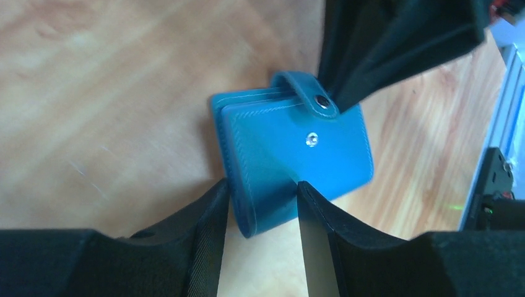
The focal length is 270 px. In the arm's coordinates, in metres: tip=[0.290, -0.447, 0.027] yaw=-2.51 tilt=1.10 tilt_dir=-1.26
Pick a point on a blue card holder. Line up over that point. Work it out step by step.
Blue card holder: at (290, 142)
Where the gripper would land: (265, 184)
Offset right in the image: about 0.011 m
Offset up in the image: about 0.025 m
Image right, in the arm's axes = (cos(yaw), sin(yaw)) = (cos(-2.51), sin(-2.51)) = (-0.807, -0.590)
Image up, in the arm's axes = (-sin(yaw), cos(yaw)) = (0.590, -0.807)
Move = offset right * image right + offset up * image up = 0.011 * (-0.807, -0.590) + 0.025 * (0.590, -0.807) = (0.006, -0.027) m
New position = tip + move = (0.290, -0.447) + (0.006, -0.027) = (0.296, -0.474) m
Distance to move = sqrt(0.006^2 + (-0.027)^2) = 0.028 m
Lined up already (within 0.02 m)? 0.028 >= 0.02, so no
